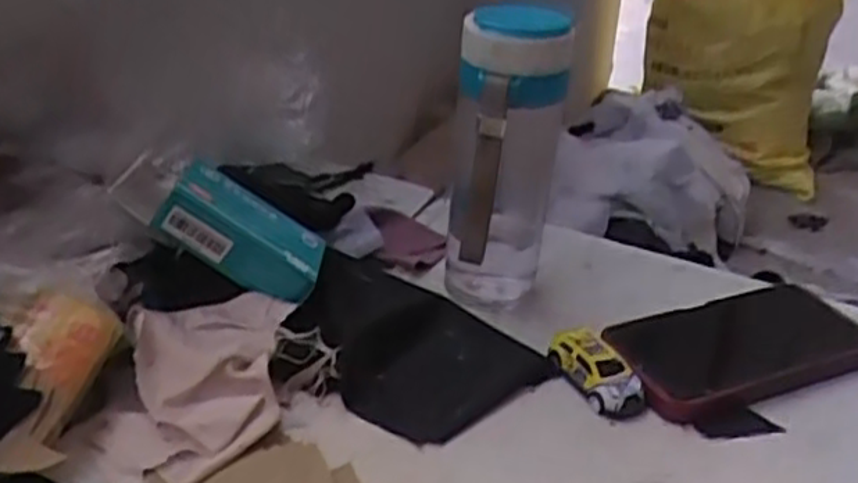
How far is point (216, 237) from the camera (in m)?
0.516
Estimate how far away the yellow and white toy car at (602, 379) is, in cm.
49.6
